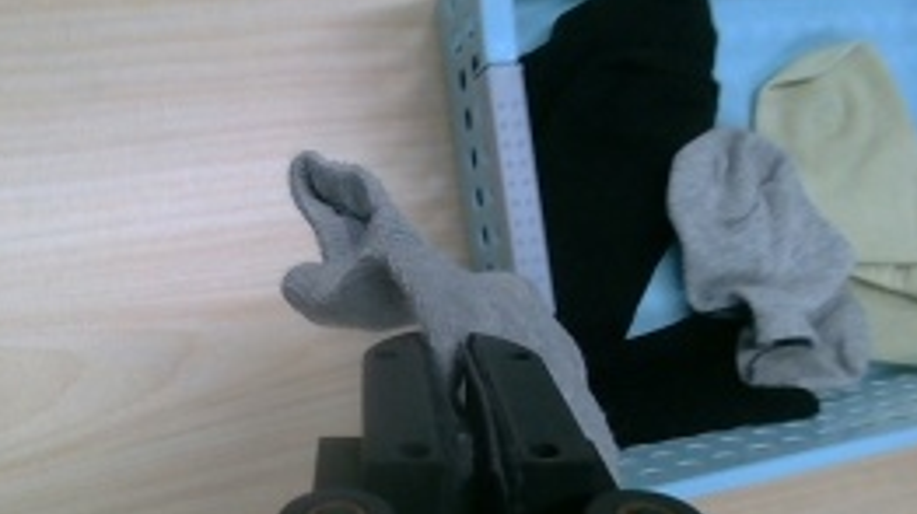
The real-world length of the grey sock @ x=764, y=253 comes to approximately 12.0 cm.
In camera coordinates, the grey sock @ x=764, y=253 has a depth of 32.7 cm.
